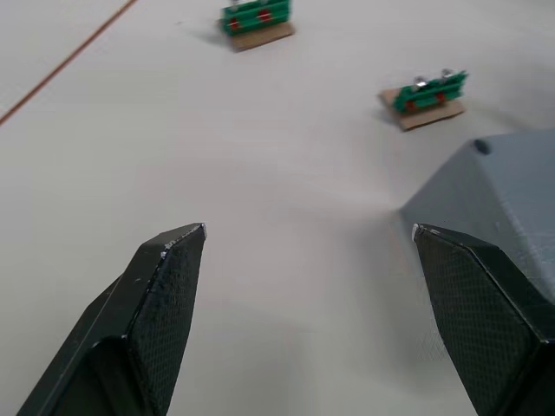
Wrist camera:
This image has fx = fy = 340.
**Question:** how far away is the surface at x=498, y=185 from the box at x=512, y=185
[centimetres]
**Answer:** roughly 0.5 centimetres

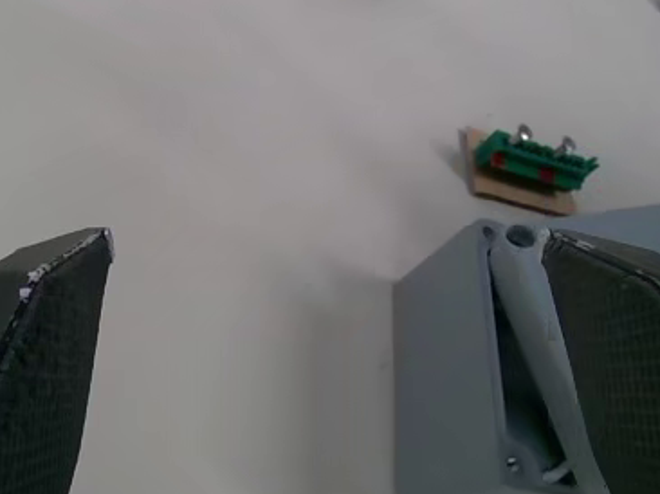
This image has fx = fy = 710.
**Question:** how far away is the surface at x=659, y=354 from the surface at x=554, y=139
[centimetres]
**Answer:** roughly 23.7 centimetres

